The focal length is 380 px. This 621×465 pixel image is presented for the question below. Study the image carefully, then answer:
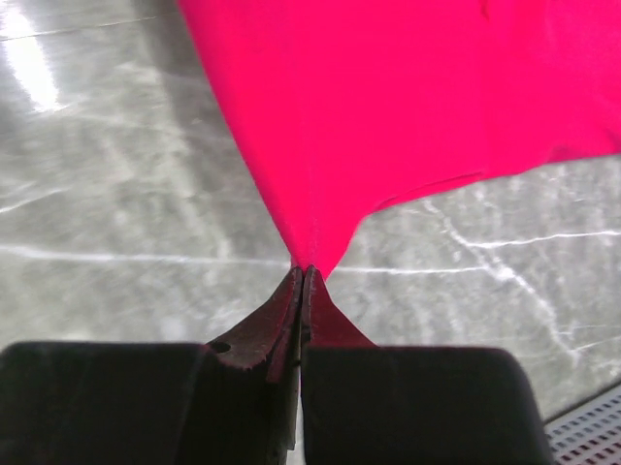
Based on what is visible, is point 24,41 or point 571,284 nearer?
point 24,41

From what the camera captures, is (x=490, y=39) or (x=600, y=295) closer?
(x=490, y=39)

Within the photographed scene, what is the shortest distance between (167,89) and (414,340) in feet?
0.824

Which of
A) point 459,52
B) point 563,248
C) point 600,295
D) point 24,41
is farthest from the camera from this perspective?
point 600,295

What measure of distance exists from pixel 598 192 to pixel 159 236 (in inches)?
14.19

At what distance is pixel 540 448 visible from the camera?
2.9cm

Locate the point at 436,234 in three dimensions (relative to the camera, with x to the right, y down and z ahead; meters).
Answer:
(0.090, 0.003, 0.290)

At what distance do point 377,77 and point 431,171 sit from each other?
0.243ft

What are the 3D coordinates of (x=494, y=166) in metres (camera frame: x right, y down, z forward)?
(0.132, -0.048, 0.284)

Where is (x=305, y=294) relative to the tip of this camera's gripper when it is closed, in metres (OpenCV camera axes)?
(0.001, 0.001, -0.034)

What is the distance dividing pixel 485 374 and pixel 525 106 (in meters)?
0.301

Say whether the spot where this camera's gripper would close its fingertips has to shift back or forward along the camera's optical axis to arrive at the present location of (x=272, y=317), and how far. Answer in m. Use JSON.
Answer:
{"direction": "back", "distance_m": 0.054}

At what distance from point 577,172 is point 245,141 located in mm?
280

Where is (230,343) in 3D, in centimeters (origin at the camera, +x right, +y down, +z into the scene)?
(-1.8, 2.3, 7.8)

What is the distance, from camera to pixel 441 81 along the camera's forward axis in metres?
0.253

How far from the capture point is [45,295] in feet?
0.706

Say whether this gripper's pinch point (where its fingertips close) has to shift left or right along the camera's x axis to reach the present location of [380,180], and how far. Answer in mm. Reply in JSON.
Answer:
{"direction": "right", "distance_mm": 48}

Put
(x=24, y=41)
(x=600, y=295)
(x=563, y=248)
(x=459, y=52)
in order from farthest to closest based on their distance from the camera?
(x=600, y=295) > (x=563, y=248) > (x=459, y=52) > (x=24, y=41)

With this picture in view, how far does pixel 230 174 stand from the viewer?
0.233m

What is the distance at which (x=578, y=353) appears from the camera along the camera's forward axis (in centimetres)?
37.4

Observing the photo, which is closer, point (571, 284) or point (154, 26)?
point (154, 26)

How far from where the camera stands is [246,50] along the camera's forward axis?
0.216 metres

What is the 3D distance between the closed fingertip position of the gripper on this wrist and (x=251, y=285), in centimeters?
11.2

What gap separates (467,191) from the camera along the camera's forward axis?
0.950ft

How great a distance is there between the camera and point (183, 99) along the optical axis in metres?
0.216

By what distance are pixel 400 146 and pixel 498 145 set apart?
0.268ft

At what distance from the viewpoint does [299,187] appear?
243 mm
